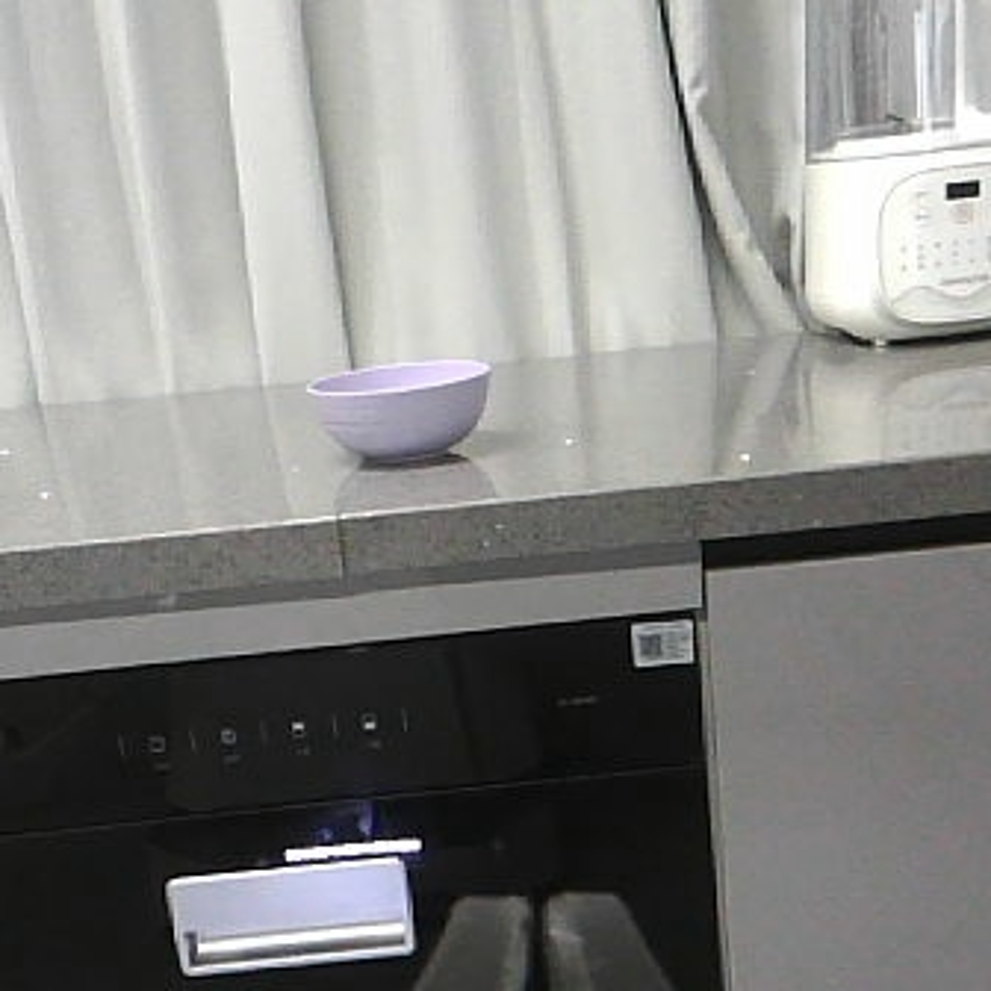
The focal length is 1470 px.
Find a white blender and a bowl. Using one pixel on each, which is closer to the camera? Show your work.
White blender: pixel (927, 175), depth: about 129.9 cm
Bowl: pixel (387, 411), depth: about 100.8 cm
Depths: 100.8 < 129.9
Closer: bowl
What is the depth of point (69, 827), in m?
0.999
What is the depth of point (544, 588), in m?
0.948
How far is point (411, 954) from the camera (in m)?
1.036
